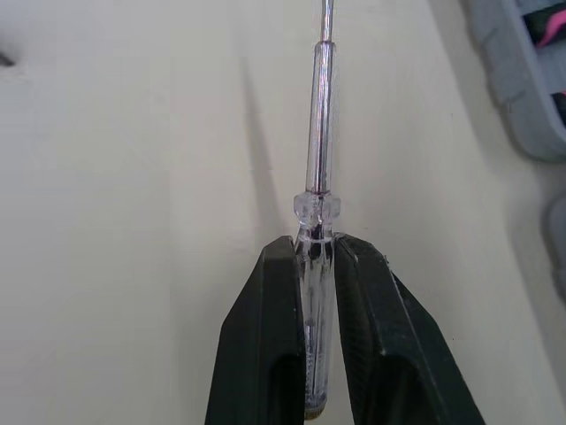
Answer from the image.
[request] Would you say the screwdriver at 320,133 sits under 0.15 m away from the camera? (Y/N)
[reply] Y.
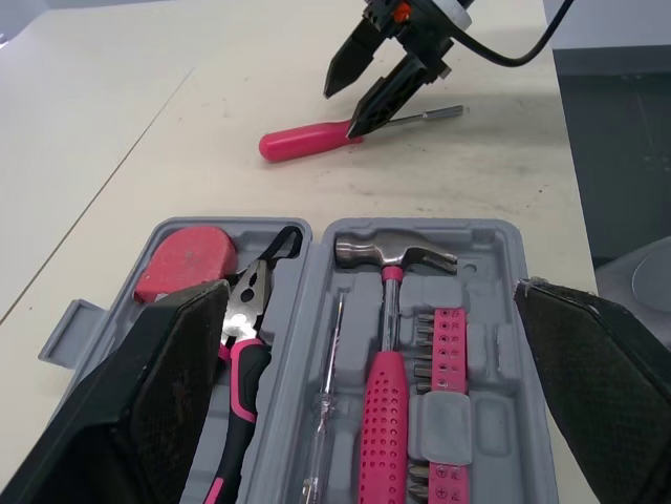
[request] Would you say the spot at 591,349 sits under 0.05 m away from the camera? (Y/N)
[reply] N.
